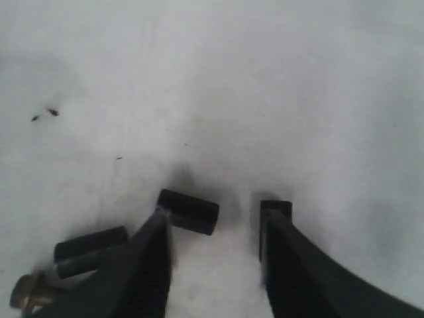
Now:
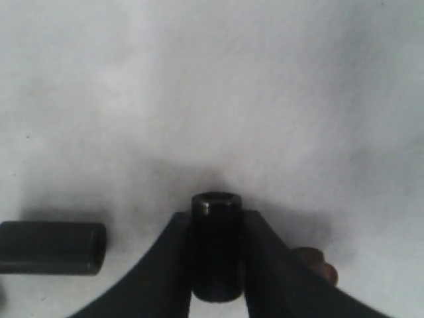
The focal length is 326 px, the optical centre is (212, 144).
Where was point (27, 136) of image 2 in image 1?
[186, 144]
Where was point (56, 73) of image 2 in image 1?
[212, 114]
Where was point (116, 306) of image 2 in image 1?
on the gripper
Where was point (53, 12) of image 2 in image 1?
[219, 83]
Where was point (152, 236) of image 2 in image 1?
[243, 224]
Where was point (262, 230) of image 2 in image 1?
on the gripper
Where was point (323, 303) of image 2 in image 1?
on the gripper
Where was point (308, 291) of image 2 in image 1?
on the gripper
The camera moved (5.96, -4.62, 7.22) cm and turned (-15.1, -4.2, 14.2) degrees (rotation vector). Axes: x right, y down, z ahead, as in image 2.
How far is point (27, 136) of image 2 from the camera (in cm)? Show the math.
Match in image 1: (186, 144)
Lens distortion: small
Without the rotation = (186, 144) rotated by (15.1, 4.2, -14.2) degrees = (199, 61)
Shift in x = 199 - 27 = 172 px
Pixels from centre = 199 - 212 = -13 px
Depth = (focal length × move right - pixels from centre × move ahead) / shift = (326 × 5.96 - (-13) × 7.22) / 172 = (1942.96 - (-93.86)) / 172 = 2036.82 / 172 = 11.8 cm
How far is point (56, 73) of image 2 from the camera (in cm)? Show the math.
Match in image 1: (212, 114)
Lens distortion: small
Without the rotation = (212, 114) rotated by (15.1, 4.2, -14.2) degrees = (218, 22)
Shift in x = 218 - 56 = 162 px
Pixels from centre = 218 - 212 = 6 px
Depth = (focal length × move right - pixels from centre × move ahead) / shift = (326 × 5.96 - 6 × 7.22) / 162 = (1942.96 - 43.32) / 162 = 1899.64 / 162 = 11.7 cm
